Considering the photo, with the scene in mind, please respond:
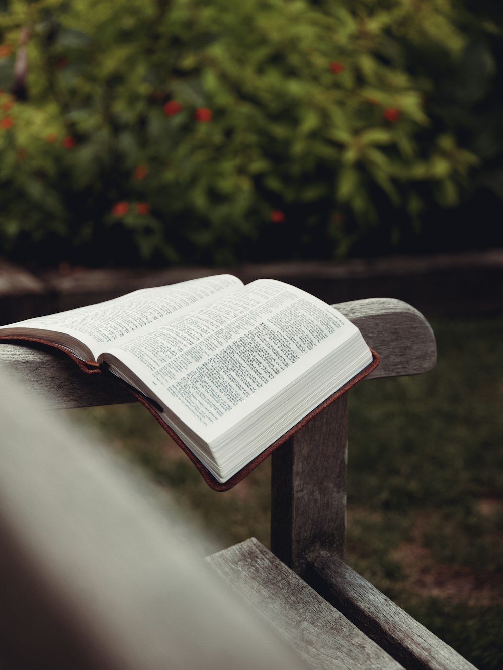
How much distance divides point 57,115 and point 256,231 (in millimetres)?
1162

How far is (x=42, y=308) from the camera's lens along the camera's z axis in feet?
9.49

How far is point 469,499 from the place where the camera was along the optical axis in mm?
2264

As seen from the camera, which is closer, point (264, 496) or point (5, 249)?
point (264, 496)

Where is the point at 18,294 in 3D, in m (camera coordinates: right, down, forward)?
(-0.98, -0.17, 2.78)

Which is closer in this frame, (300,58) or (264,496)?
(264,496)

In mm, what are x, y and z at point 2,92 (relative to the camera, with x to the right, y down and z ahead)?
(-1216, -1184, 3215)

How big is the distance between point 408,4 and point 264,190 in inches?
55.7

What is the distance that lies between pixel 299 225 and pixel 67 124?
1.32m

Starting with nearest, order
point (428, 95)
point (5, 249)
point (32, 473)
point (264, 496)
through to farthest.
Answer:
point (32, 473) → point (264, 496) → point (5, 249) → point (428, 95)

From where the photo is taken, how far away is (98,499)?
28 cm

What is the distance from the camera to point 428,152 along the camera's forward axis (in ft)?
12.2

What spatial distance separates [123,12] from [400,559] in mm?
2872

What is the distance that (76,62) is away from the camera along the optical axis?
3377 mm

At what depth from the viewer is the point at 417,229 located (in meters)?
3.56

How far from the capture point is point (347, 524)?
2.16 metres

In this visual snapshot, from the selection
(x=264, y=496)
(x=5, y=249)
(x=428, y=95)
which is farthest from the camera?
(x=428, y=95)

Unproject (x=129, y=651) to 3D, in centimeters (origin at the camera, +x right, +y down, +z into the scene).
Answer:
(-4, 10, 22)

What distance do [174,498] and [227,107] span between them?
2.07 m

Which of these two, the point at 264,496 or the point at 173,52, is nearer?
the point at 264,496

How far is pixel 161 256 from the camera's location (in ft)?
10.9

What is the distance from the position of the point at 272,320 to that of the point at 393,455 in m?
1.75

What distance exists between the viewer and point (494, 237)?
13.1ft
